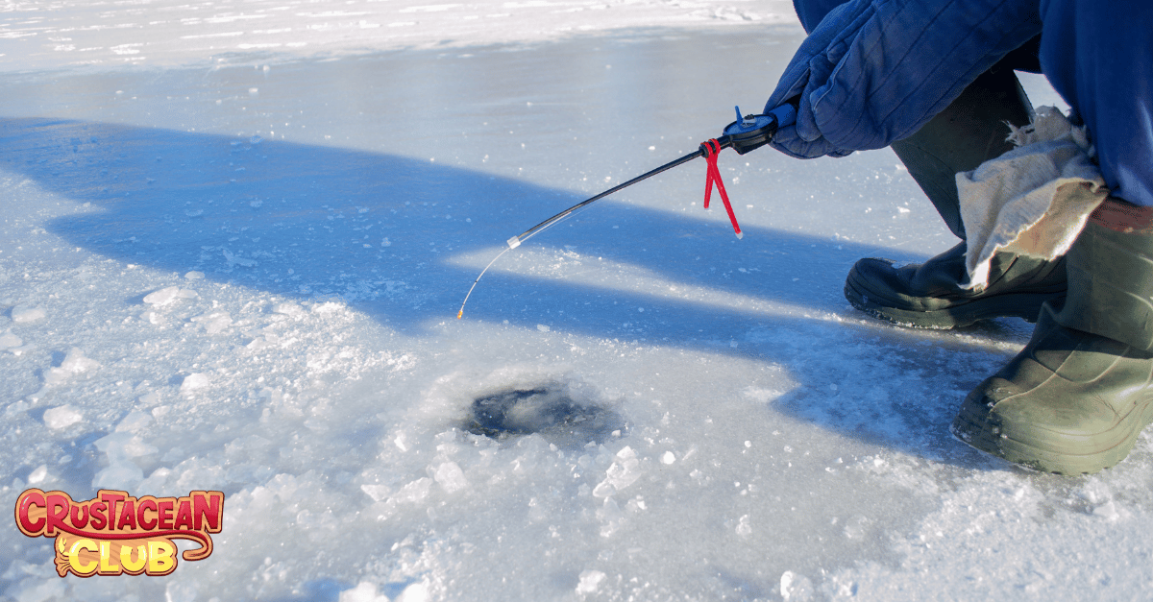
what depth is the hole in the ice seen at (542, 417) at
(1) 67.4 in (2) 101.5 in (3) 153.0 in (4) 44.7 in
(4) 44.7 in
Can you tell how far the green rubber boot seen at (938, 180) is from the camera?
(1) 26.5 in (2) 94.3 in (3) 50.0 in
(3) 50.0 in
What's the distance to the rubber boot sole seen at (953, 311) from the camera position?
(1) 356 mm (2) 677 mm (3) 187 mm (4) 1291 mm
(4) 1291 mm
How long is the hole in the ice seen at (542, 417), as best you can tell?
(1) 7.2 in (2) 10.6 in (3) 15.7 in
(1) 7.2 in
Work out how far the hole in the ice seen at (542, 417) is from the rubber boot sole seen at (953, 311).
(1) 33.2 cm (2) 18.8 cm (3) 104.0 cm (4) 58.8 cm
(4) 58.8 cm
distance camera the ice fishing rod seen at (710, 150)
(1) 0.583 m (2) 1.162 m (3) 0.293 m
(2) 1.162 m
